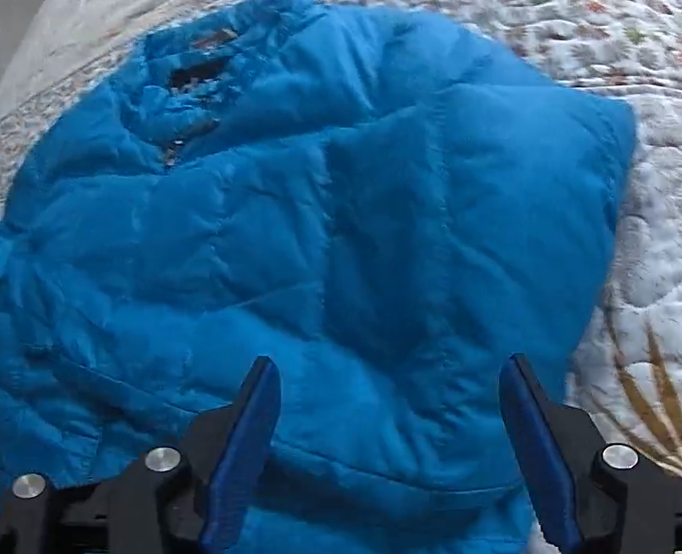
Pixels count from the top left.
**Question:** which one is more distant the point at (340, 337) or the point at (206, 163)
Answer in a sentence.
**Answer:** The more distant is the point at (206, 163).

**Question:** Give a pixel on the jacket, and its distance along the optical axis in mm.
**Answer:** (310, 216), 218mm

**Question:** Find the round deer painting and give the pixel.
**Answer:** The camera can't see the round deer painting from here.

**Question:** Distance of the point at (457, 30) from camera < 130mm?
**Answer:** no

